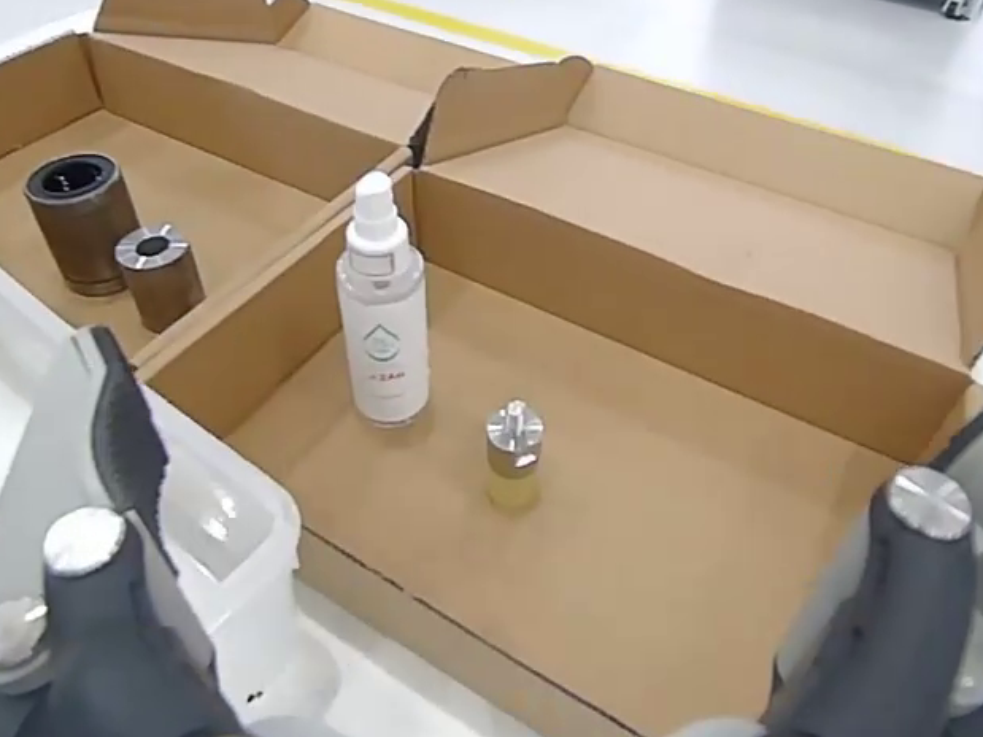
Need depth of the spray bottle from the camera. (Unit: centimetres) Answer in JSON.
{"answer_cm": 34.6}
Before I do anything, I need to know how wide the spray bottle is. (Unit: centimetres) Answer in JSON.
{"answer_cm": 3.9}
